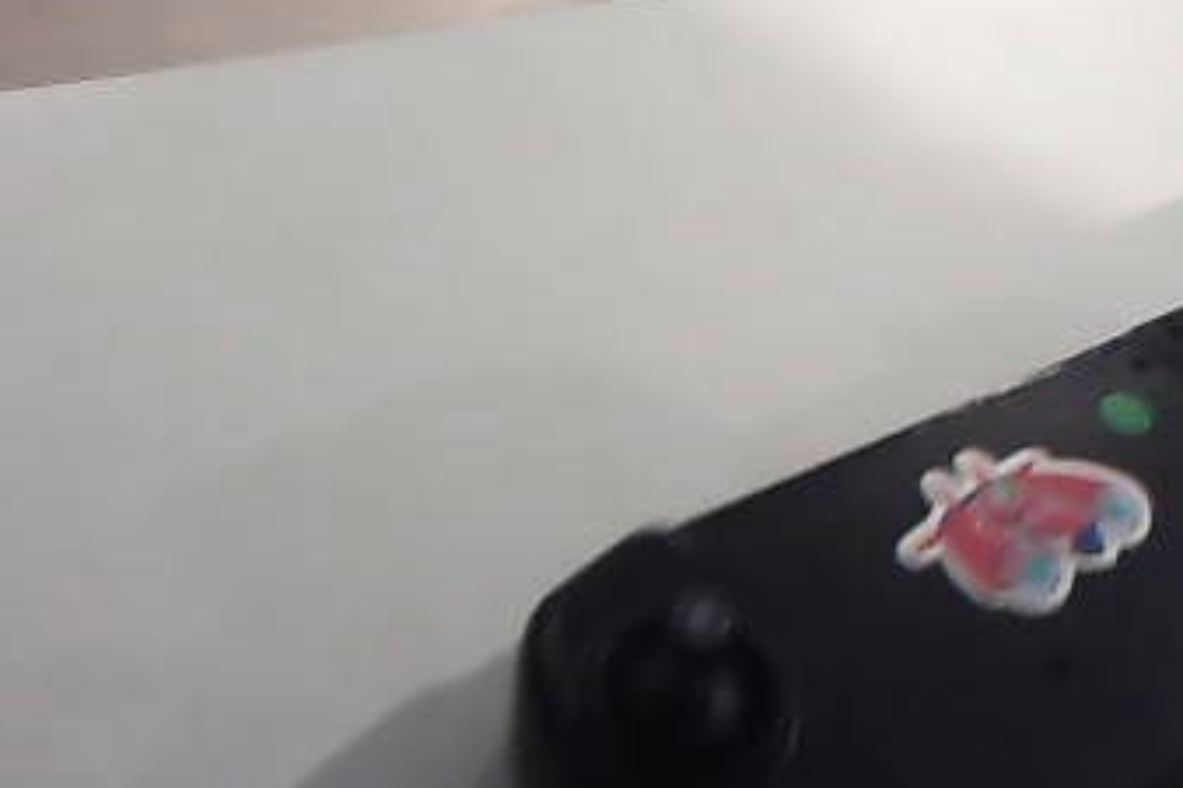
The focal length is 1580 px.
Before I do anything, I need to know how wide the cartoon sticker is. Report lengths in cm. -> 3.7 cm.
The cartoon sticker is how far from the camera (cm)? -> 28.8 cm.
